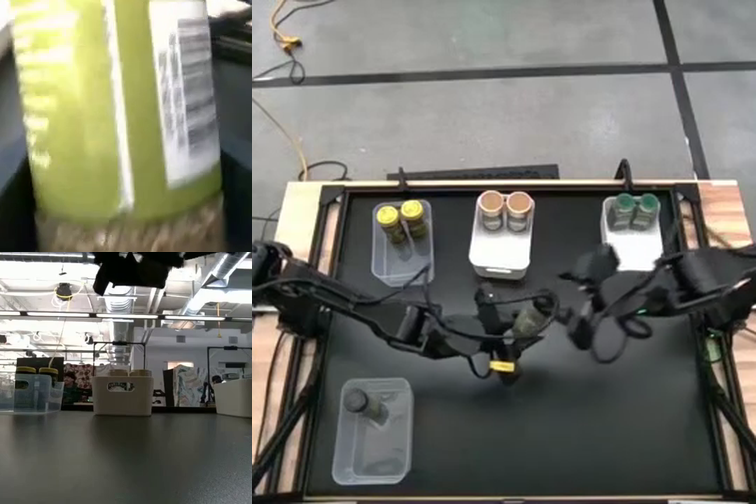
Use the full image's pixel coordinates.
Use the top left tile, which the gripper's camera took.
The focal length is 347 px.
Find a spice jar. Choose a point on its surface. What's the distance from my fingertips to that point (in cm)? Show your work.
Where the fingertips would meet: at (118, 138), depth ≈ 11.0 cm
Spice jar: at (109, 75), depth ≈ 6.6 cm
Forward = object depth − fingertip depth = 6.6 − 11.0 = -4.4 cm
Right of the fingertips ≈ -0.6 cm
Down from the fingertips ≈ -2.0 cm
Straight-line distance = √(forward² + right² + down²) = √((-4.4)² + (-0.6)² + (-2.0)²) = 4.9 cm
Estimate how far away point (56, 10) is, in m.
0.067
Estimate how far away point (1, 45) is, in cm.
43.5
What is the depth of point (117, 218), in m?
0.066
